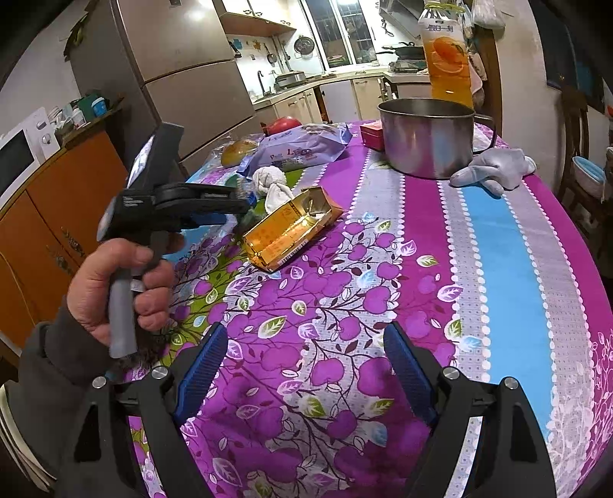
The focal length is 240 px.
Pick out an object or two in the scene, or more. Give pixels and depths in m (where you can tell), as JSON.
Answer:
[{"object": "grey glove", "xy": [494, 168], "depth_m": 0.199}, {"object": "steel pot", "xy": [427, 136], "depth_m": 0.224}, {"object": "orange juice bottle", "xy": [446, 57]}]

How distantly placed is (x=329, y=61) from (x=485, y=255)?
3.49 m

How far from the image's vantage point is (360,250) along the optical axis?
21.1 centimetres

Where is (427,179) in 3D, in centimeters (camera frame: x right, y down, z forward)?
(15.9, -10.7, 26.4)

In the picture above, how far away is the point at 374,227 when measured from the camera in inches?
8.96

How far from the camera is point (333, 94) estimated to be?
2.28 metres

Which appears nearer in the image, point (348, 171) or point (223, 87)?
point (348, 171)

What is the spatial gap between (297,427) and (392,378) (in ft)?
0.22

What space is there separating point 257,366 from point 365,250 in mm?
136

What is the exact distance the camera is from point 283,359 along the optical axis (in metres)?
0.16

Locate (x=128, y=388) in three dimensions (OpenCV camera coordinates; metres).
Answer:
(-0.070, 0.050, 0.063)

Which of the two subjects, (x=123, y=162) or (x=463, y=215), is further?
(x=123, y=162)

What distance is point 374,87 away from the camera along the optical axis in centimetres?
206.4

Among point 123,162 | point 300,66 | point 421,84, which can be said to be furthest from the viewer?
point 300,66

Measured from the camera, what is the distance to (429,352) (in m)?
0.09

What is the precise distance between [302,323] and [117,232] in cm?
16.4

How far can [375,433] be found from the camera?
107 millimetres

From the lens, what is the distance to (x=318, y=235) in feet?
0.80
